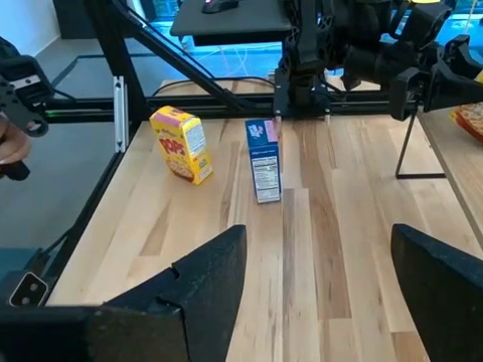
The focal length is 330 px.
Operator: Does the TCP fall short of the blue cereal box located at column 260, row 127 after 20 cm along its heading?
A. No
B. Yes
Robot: B
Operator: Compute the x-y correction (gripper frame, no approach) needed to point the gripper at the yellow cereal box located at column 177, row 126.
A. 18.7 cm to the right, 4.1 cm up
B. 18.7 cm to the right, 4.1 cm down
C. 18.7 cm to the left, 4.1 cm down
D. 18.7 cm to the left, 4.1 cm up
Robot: C
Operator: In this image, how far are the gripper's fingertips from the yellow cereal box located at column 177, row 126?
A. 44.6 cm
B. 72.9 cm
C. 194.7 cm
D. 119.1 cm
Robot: A
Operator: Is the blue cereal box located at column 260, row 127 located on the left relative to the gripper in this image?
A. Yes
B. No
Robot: A
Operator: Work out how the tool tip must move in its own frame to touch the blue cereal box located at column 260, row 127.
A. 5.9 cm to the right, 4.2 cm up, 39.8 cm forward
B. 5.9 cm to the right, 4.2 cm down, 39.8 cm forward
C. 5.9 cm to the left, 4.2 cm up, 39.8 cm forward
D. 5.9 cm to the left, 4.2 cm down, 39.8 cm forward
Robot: D
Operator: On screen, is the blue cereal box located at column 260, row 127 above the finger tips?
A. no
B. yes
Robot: B
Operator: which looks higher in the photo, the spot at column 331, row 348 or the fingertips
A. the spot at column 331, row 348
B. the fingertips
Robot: B
